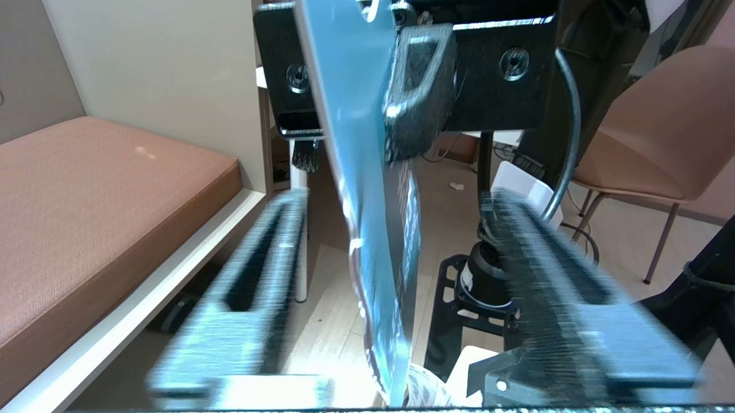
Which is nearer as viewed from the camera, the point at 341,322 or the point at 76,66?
the point at 76,66

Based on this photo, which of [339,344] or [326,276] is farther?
[326,276]

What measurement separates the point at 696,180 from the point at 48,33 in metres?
1.71

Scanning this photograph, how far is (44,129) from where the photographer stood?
844 millimetres

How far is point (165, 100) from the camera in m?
0.82

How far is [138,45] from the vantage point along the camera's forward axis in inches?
29.84

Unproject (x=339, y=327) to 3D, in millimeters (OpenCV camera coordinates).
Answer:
(-84, 340, 1136)

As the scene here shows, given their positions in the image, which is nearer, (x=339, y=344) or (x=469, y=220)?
(x=339, y=344)

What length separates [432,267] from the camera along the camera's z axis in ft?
4.51

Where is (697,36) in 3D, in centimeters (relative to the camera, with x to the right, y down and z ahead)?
(136.7, -74.8, 150.9)

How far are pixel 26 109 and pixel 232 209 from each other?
485 millimetres

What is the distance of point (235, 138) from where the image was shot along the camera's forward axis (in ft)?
2.72

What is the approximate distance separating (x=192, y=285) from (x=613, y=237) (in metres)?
1.73

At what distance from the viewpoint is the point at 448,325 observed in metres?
0.52

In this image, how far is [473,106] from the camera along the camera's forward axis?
0.481ft

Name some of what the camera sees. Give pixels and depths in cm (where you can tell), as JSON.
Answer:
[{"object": "edge-on sign", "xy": [367, 189]}, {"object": "chair", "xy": [660, 143], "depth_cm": 118.6}, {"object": "brown cushioned bench", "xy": [86, 201], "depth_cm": 66.6}]

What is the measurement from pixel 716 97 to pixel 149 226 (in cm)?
151.5

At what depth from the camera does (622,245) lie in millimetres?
1624
